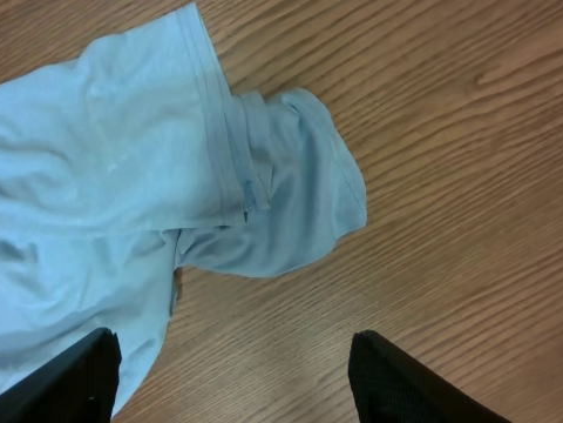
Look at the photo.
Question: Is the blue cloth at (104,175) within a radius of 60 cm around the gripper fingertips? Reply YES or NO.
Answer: YES.

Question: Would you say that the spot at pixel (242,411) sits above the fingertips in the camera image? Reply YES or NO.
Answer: NO.

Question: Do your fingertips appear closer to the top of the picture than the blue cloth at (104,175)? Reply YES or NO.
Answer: NO.

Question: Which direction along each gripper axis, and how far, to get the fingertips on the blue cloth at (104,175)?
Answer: 10.0 cm to the left, 2.6 cm down, 20.5 cm forward.

